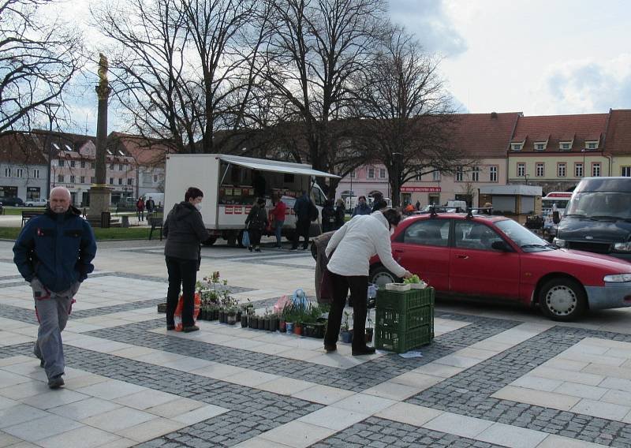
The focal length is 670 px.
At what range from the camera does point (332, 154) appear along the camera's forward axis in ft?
116

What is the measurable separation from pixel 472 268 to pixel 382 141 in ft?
97.0

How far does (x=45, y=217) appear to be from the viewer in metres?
5.96

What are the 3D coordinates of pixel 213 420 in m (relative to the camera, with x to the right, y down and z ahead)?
(-0.78, 1.50, 5.14)

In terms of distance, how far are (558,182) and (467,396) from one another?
244 feet

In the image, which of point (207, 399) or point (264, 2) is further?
point (264, 2)

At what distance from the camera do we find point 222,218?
71.5 ft

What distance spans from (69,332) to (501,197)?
35448mm

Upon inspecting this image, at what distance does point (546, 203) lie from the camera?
173 feet

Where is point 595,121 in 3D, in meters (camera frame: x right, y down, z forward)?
(31.30, -11.49, 75.12)

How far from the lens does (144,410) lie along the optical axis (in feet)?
17.5

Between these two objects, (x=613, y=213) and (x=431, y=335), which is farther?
(x=613, y=213)

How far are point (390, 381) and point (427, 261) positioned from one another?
14.7 ft

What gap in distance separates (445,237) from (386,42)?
91.0ft

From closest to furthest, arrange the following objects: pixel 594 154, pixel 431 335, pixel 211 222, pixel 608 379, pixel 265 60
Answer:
pixel 608 379 → pixel 431 335 → pixel 211 222 → pixel 265 60 → pixel 594 154

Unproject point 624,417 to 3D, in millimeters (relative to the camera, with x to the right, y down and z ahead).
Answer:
(2452, 1538, 5344)

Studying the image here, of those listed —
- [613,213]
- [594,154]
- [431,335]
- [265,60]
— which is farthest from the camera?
[594,154]

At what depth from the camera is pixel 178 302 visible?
8648 millimetres

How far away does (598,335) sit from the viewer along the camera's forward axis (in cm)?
869

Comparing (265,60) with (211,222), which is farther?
(265,60)

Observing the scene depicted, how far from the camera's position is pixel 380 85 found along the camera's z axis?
36344mm

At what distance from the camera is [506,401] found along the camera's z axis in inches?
226

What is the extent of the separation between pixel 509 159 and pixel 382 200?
70763 millimetres
